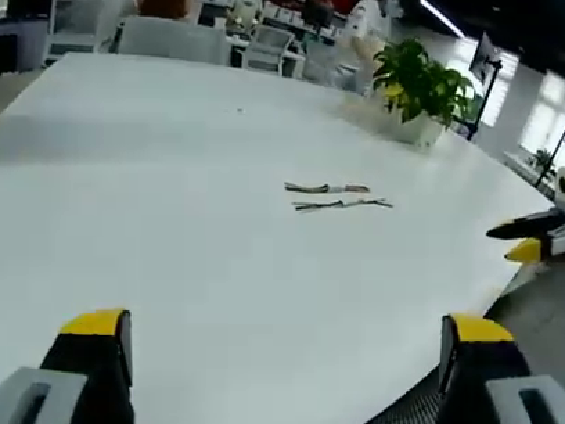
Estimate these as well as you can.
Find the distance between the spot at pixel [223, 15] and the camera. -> approximately 421.7 centimetres
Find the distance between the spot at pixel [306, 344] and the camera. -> approximately 20.9 centimetres
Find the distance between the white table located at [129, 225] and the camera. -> approximately 25.1 centimetres
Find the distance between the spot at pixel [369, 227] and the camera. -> approximately 37.6 centimetres
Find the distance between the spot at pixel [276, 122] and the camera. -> approximately 62.6 centimetres
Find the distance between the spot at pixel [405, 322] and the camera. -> approximately 25.2 centimetres
